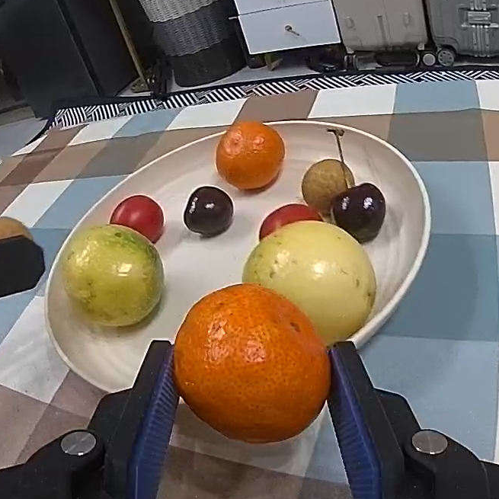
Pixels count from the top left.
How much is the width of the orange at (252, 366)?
Somewhere near 1.5 in.
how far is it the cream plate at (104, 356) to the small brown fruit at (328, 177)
That's roughly 5.5 in.
